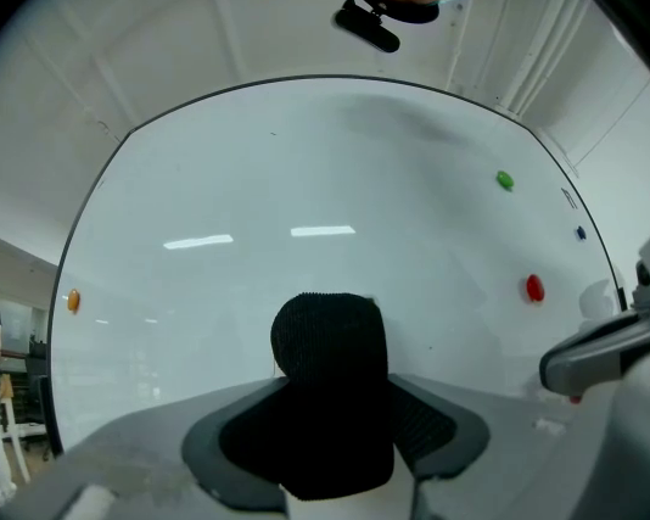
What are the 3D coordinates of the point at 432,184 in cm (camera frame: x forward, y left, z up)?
(17.8, -11.6, 8.5)

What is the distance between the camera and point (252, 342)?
0.115m

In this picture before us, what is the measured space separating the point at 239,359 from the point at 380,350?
0.314 feet

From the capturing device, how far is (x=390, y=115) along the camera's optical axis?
0.244 meters

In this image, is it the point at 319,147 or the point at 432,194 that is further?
the point at 319,147

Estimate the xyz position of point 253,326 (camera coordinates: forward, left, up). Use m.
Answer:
(0.120, 0.051, -0.047)

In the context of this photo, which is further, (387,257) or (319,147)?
(319,147)

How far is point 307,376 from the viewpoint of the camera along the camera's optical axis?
0.251ft

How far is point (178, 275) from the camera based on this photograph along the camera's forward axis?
136mm

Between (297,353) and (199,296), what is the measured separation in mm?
101

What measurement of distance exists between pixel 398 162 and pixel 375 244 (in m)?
0.117

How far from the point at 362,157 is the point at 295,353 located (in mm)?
203

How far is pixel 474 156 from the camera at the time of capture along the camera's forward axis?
0.693ft

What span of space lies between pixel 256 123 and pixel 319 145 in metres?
0.118

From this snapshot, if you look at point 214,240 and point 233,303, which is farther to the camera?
point 214,240

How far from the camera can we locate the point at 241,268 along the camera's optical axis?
138mm

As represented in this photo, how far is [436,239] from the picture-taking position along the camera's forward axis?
0.490 ft

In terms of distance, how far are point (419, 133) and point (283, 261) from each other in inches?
10.41

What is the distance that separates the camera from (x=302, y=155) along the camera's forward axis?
0.636 feet

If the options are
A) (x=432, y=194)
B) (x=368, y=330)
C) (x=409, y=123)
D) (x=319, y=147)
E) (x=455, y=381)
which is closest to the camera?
(x=368, y=330)

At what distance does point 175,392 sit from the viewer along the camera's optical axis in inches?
3.83

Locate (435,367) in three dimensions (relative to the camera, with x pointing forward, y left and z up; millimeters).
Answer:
(106, -80, -76)

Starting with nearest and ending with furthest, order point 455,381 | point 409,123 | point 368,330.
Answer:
point 368,330, point 455,381, point 409,123
